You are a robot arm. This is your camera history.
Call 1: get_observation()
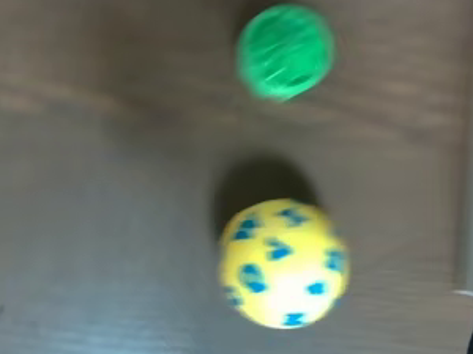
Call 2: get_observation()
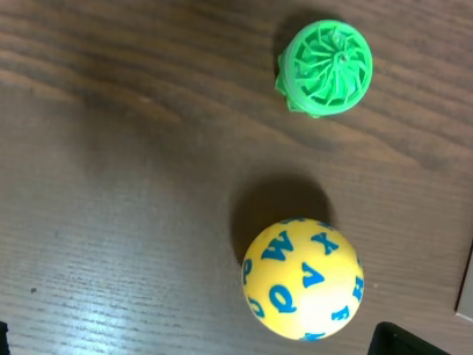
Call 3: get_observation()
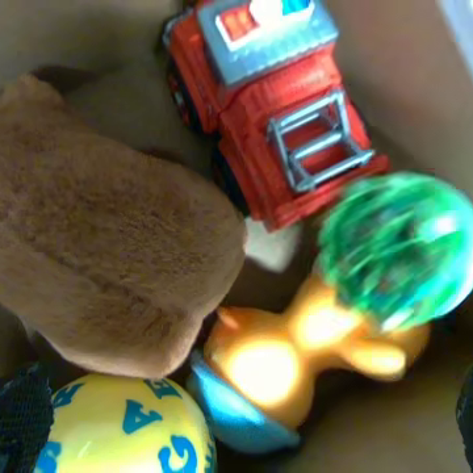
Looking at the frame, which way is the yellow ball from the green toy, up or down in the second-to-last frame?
down
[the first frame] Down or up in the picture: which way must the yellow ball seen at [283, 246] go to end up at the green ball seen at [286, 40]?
up
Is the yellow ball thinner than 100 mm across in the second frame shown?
yes
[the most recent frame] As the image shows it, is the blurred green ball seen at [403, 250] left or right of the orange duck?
right
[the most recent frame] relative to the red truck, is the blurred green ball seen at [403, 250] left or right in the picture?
right
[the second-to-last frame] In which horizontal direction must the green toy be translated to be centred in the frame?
left
